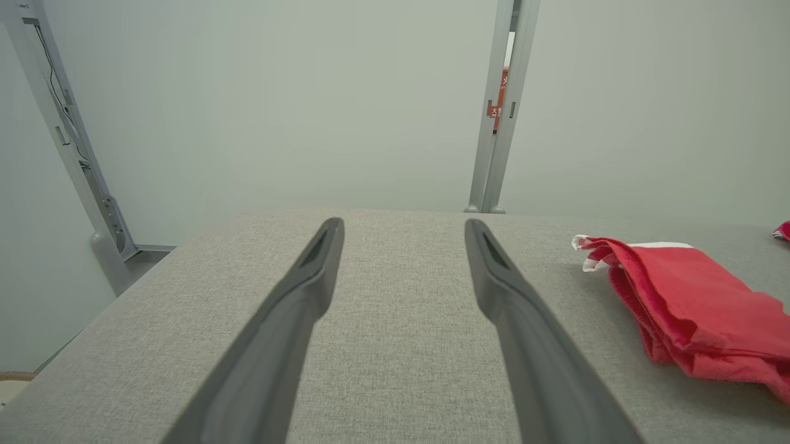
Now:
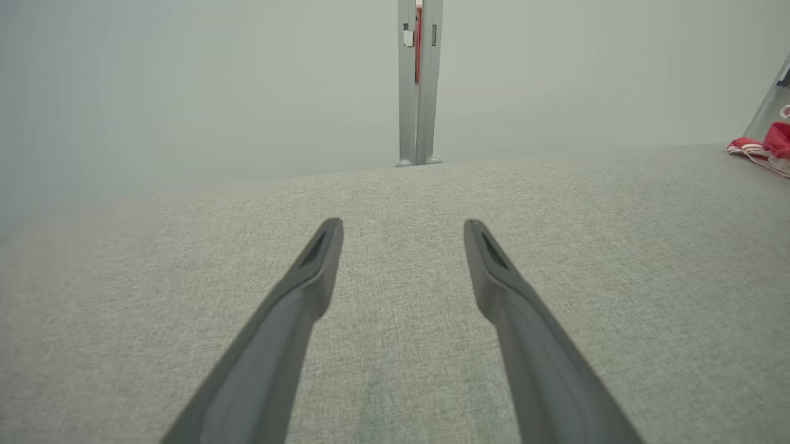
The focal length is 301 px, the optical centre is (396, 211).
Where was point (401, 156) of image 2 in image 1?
[470, 202]
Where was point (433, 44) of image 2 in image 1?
[510, 117]
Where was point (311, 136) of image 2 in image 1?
[399, 178]
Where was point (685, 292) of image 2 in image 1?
hidden
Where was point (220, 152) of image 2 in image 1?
[327, 182]
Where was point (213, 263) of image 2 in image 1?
[360, 260]
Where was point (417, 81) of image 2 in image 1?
[493, 143]
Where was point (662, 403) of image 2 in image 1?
[657, 386]
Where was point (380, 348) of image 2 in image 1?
[474, 324]
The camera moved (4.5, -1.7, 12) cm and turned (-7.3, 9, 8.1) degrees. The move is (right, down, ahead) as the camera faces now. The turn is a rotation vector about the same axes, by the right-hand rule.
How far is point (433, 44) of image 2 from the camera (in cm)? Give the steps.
Match in image 1: (510, 117)
Lens distortion: small
Without the rotation = (510, 117) rotated by (7.3, -9, -8.1) degrees = (446, 66)
Disparity in y = 66 - 44 = 22 px
Pixels from centre = 66 - 211 = -145 px
Depth = (focal length × move down - pixels from centre × move ahead) / disparity = (301 × (-1.7) - (-145) × 12) / 22 = (-511.7 - (-1740)) / 22 = 1228.3 / 22 = 55.8 cm
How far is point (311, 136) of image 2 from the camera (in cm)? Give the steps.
Match in image 1: (399, 178)
Lens distortion: small
Without the rotation = (399, 178) rotated by (7.3, -9, -8.1) degrees = (343, 141)
Disparity in x = 343 - 311 = 32 px
Pixels from centre = 343 - 396 = -53 px
Depth = (focal length × move right - pixels from centre × move ahead) / disparity = (301 × 4.5 - (-53) × 12) / 32 = (1354.5 - (-636)) / 32 = 1990.5 / 32 = 62.2 cm
